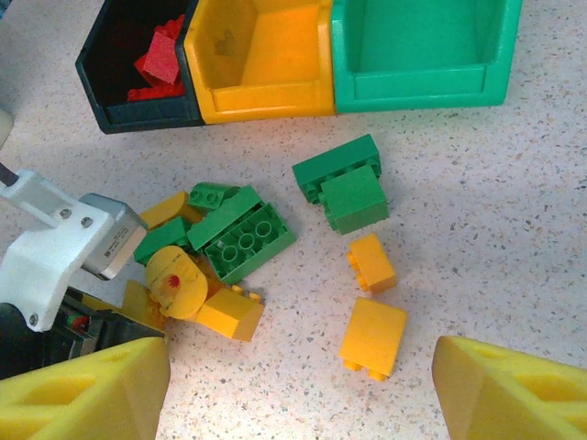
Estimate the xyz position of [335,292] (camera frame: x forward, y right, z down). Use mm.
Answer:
(261, 29, 50)

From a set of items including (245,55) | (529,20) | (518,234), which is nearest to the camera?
(518,234)

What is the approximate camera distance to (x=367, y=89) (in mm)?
270

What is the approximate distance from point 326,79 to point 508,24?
0.403ft

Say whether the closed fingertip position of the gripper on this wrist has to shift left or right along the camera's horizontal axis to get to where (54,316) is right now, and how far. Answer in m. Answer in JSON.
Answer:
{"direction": "left", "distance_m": 0.123}

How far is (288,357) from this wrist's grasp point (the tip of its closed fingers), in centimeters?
17.1

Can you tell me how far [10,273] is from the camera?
0.612ft

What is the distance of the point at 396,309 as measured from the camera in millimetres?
214

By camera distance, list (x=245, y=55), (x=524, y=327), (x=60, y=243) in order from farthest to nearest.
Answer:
(x=245, y=55), (x=524, y=327), (x=60, y=243)

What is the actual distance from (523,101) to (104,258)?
31.5 centimetres

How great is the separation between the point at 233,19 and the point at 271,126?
4.52 inches

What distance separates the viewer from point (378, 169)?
269mm

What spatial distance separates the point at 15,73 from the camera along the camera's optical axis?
1.691 feet

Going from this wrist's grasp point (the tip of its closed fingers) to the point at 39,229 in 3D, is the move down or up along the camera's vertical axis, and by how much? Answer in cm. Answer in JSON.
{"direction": "up", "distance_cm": 3.1}

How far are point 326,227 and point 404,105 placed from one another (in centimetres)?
10.9

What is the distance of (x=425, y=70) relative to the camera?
0.842ft

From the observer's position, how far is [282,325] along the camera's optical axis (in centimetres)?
26.3

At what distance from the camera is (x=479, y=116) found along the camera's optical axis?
0.281 metres

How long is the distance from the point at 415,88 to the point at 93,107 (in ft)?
0.982

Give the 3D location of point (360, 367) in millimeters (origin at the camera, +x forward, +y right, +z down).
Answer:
(223, 41, 89)

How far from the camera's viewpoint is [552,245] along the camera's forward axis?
23.1 centimetres

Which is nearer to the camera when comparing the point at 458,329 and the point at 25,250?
the point at 25,250

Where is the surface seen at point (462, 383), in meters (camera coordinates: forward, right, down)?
(0.079, 0.037, 0.035)

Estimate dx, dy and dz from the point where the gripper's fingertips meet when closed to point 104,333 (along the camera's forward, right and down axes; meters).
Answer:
(0.109, -0.110, 0.028)

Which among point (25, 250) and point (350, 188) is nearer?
point (25, 250)

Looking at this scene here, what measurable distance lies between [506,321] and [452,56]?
8.69 inches

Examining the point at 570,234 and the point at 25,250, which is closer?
the point at 25,250
